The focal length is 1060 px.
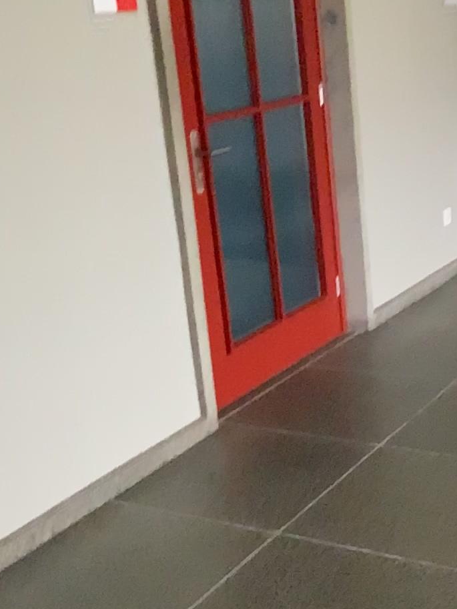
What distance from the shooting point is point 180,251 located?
3769 millimetres

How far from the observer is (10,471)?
315 cm

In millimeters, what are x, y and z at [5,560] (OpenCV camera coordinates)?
(-630, 728, 3077)

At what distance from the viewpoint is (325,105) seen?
465 centimetres

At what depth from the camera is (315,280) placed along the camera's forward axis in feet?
15.5

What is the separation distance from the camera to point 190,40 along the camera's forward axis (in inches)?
148

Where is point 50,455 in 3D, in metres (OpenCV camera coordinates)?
(-0.54, 0.46, 3.29)

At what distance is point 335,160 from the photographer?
4.71 metres

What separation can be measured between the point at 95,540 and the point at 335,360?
1.65 m

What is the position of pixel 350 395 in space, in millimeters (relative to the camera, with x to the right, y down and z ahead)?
(469, 352, 4067)

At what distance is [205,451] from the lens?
372cm

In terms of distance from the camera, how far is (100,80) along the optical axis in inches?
133

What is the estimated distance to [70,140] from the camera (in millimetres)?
3285
